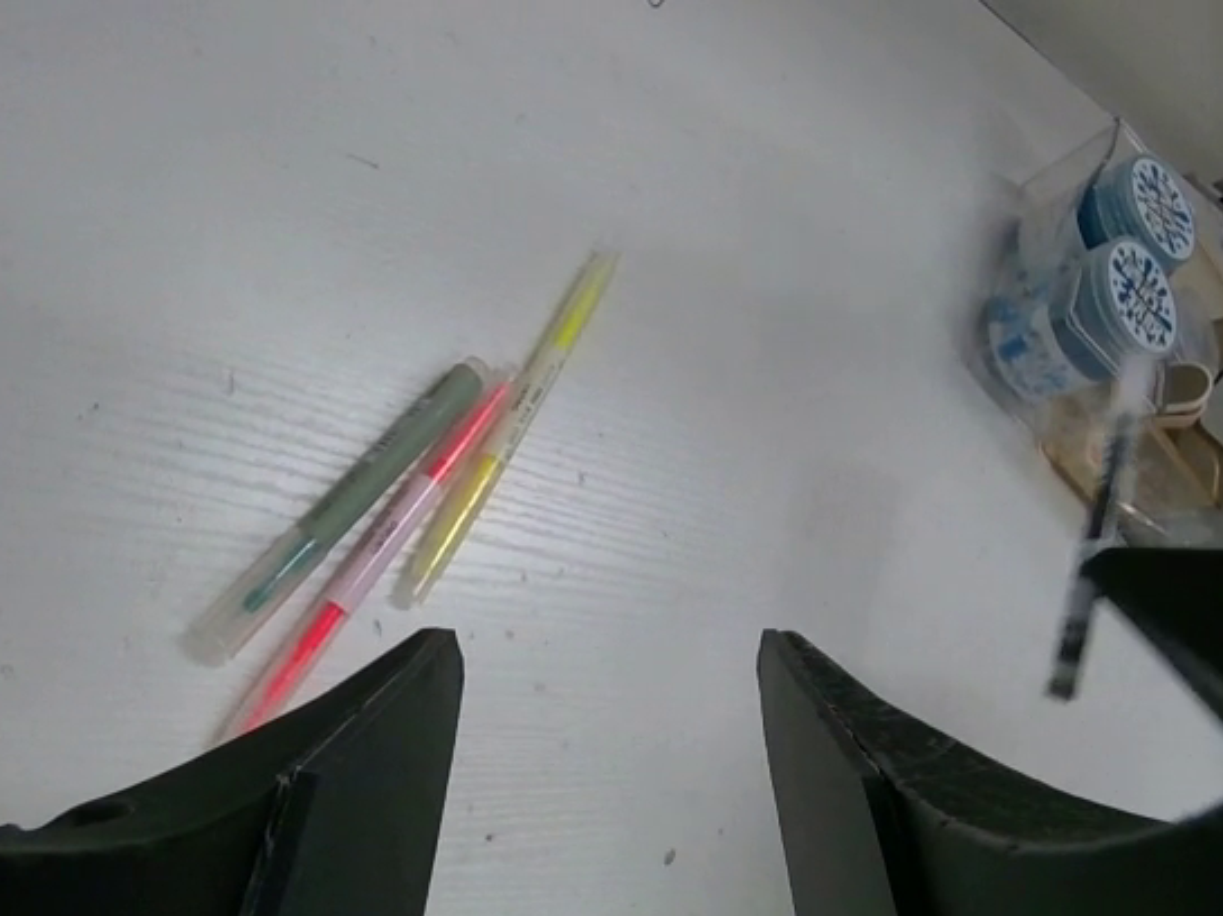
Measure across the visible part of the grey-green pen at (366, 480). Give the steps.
Physical span ≈ 12.3 cm
Edge pixels: (197, 657), (480, 362)
Apparent span = √((480 − 197)² + (657 − 362)²) = 409 px
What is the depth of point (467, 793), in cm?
26.8
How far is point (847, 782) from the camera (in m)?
0.088
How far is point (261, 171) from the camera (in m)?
0.258
